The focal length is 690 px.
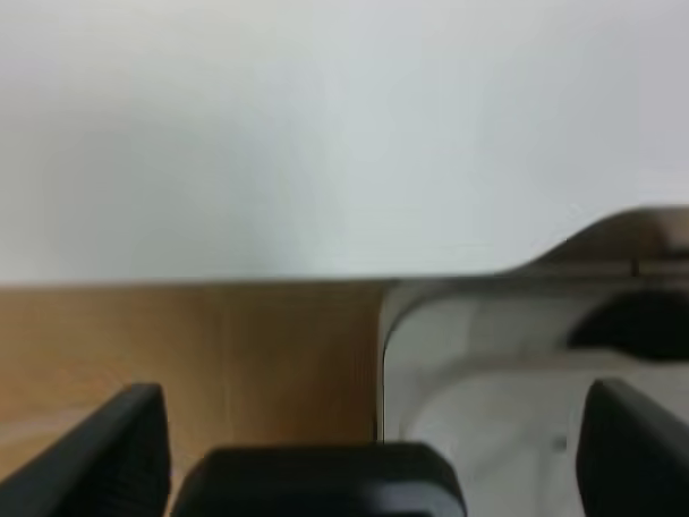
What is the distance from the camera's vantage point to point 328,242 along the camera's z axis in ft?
0.736

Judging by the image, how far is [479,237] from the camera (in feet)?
0.738

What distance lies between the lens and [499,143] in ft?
0.717

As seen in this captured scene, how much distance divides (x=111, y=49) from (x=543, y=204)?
5.59 inches

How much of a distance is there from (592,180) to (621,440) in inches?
5.28

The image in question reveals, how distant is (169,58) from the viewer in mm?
209

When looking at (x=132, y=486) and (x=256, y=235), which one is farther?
(x=256, y=235)

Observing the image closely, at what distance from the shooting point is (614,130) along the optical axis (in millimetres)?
219

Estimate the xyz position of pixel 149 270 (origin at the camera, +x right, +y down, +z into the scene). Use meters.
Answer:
(-0.064, 0.004, 0.226)

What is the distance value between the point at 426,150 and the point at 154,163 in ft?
0.280

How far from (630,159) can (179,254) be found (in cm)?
14.9

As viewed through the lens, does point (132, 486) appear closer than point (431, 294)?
Yes

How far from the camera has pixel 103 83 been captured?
21.0cm

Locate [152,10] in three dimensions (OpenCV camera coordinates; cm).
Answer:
(-5.6, -7.3, 20.5)

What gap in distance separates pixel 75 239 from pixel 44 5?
71 millimetres

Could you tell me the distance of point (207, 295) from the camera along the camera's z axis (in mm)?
245

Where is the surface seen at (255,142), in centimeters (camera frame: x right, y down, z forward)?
(-2.8, -3.6, 21.5)

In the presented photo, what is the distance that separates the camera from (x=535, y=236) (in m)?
0.226

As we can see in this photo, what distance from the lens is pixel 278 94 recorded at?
212 millimetres

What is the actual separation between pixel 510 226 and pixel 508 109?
3.7cm
